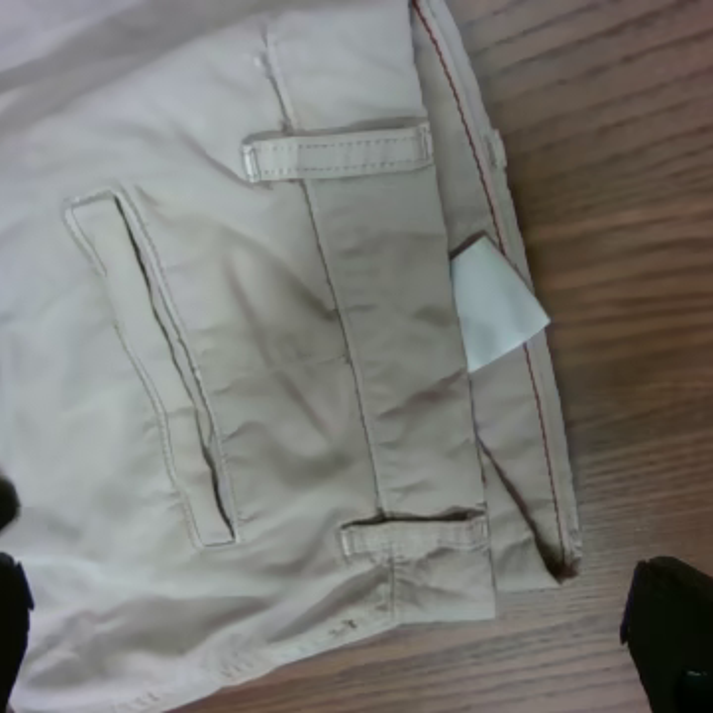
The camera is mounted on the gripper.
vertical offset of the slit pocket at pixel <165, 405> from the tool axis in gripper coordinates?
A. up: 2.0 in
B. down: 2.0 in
B
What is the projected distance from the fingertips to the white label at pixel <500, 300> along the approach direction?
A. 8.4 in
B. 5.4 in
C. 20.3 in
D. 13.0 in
B
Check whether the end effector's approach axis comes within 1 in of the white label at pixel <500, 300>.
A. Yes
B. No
B
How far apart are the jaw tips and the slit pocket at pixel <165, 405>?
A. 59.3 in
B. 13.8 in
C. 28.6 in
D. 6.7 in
D
